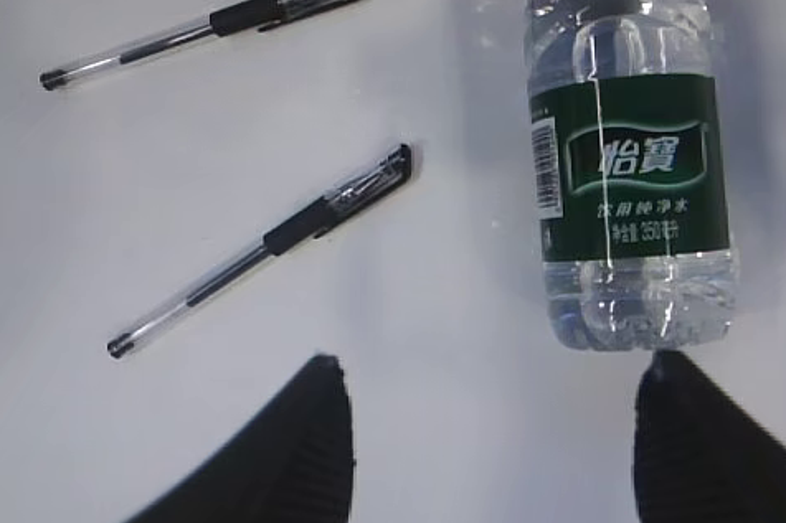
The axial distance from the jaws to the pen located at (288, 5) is 0.224 m.
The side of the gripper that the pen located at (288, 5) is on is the left.
